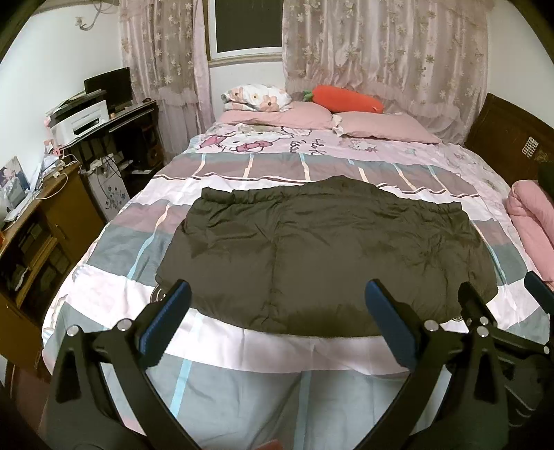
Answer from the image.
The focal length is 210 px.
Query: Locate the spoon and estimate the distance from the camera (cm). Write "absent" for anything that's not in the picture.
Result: absent
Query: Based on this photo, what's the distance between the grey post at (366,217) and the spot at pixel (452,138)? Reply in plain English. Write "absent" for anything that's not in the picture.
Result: absent
Query: Locate the striped pink-and-grey bedspread and estimate the distance from the camera (cm). Write "absent" for anything that's not in the picture.
Result: (242,169), 75.2 cm
